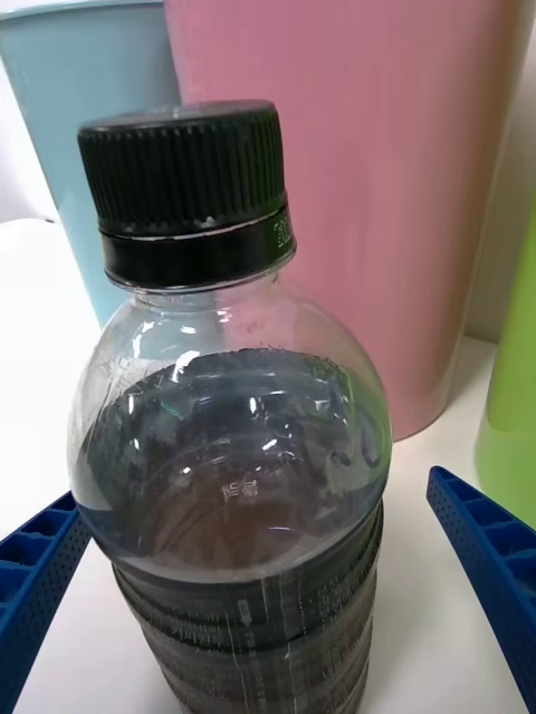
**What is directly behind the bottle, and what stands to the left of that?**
A large pink container is behind the bottle, with a light blue container to its left.

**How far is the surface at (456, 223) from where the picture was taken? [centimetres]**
18.3

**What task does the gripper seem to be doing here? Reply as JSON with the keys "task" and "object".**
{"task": "reaching to grasp", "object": "bottle"}

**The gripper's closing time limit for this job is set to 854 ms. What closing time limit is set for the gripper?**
The gripper's closing time limit is 854 ms.

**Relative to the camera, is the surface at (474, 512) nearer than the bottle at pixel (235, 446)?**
No

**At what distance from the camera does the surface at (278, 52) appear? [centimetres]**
14.3

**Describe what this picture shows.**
A clear plastic bottle with a black cap stands on a white surface between two blue gripper fingers, with pink, light blue and green objects around it.

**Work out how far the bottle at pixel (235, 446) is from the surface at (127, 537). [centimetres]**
2.5

